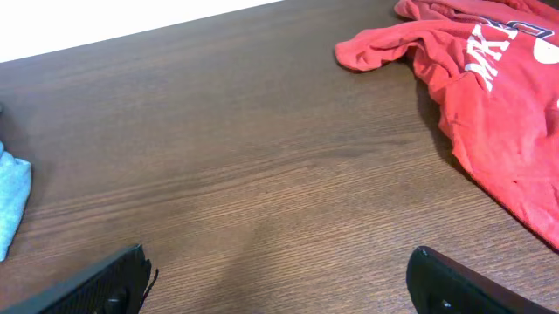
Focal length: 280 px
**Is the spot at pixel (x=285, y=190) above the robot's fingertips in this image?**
Yes

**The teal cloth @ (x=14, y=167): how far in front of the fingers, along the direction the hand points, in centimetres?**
Approximately 19.6 centimetres

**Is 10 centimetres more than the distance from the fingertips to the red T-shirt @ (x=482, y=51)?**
No

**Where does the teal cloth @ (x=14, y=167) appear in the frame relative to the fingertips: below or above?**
Above

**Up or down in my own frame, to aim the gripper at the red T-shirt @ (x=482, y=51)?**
Up

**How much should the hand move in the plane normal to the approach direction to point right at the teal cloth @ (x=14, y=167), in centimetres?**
28.4 centimetres left; 6.5 centimetres down

